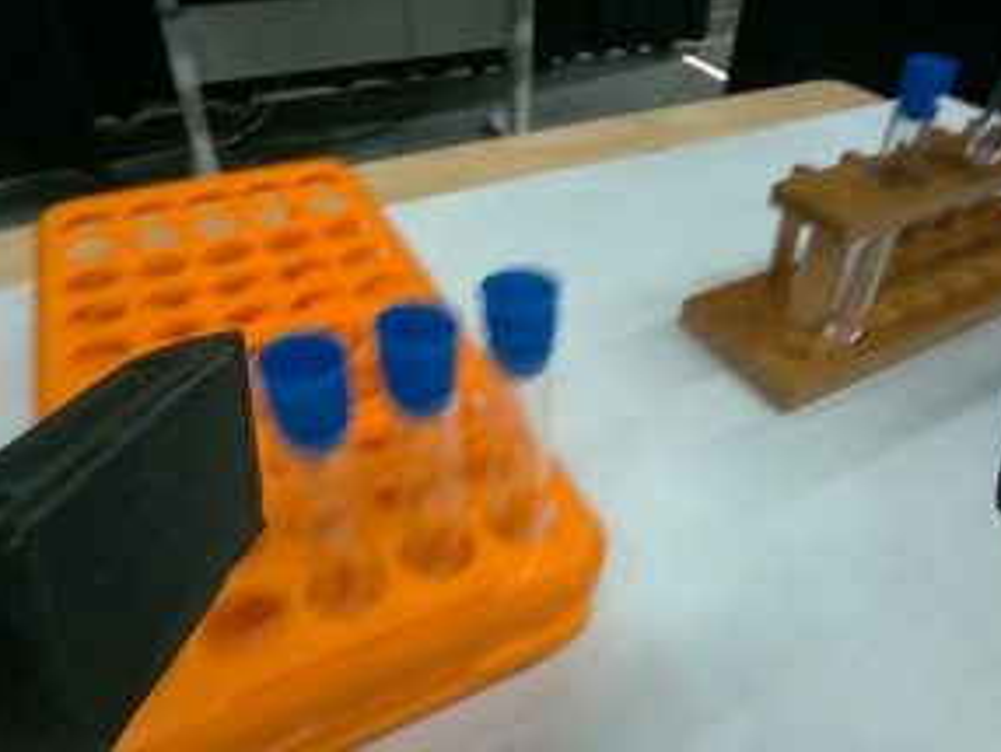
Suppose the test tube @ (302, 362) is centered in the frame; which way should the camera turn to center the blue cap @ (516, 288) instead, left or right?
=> Right.
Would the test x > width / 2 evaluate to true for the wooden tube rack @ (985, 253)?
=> Yes.
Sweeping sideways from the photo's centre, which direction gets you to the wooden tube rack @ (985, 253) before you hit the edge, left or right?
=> Right.
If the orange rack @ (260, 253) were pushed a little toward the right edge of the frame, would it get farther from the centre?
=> No.
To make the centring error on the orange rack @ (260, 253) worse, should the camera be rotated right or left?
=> Right.
